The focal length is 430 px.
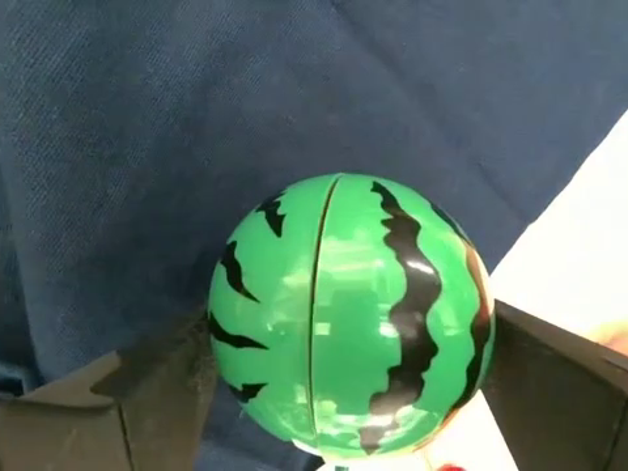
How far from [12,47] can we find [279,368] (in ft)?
0.274

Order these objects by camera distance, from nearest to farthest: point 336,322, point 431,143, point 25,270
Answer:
point 336,322 < point 25,270 < point 431,143

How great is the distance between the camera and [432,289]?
7.4 cm

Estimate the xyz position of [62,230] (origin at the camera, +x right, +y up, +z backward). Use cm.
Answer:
(-5.9, 0.1, -9.7)

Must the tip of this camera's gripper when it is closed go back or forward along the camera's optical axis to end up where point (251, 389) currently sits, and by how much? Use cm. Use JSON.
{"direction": "back", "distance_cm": 3.1}

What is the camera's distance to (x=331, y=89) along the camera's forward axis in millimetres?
113

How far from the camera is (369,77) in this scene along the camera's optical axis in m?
0.115

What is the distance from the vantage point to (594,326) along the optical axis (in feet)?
0.550

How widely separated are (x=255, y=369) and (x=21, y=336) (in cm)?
6.7

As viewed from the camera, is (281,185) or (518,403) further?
(281,185)

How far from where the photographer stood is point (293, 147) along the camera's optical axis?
113 mm

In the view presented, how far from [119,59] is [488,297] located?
9.3cm

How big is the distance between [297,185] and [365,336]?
0.035 metres

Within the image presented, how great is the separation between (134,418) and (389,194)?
2.28 inches

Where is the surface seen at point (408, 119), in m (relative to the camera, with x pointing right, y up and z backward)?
(0.027, 0.033, -0.122)

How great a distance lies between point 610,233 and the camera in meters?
0.159

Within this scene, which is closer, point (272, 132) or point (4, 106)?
point (4, 106)

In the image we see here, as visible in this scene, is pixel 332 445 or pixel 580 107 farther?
pixel 580 107

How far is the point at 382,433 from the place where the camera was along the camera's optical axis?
7.6cm

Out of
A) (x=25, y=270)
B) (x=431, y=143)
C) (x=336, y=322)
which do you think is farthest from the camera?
(x=431, y=143)

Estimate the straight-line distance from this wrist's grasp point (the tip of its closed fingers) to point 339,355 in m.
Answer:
0.038

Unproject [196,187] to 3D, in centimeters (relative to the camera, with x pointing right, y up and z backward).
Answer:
(-3.0, 1.2, -10.8)

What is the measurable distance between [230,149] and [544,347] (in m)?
0.082

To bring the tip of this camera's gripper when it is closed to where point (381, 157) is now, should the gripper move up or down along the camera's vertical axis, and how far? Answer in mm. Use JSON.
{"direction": "up", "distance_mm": 42}

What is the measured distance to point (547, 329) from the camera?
3.26 inches

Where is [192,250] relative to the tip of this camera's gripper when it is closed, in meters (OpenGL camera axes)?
(-0.039, 0.016, -0.001)

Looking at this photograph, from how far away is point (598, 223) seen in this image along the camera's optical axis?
0.511ft
